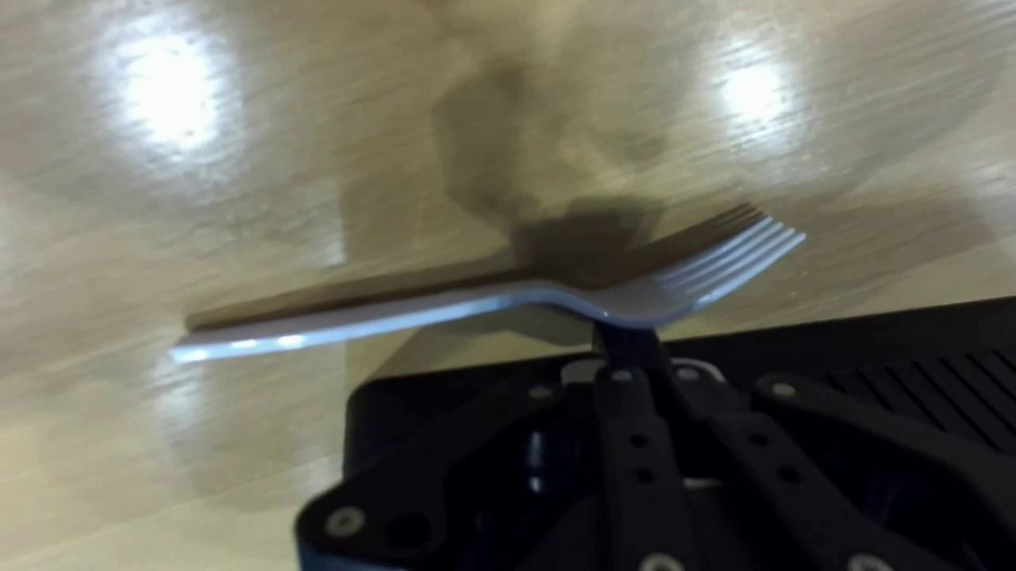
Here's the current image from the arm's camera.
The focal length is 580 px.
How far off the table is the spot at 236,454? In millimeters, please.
0 mm
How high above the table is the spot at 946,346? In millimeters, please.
17 mm
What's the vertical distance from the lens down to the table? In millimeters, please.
116 mm
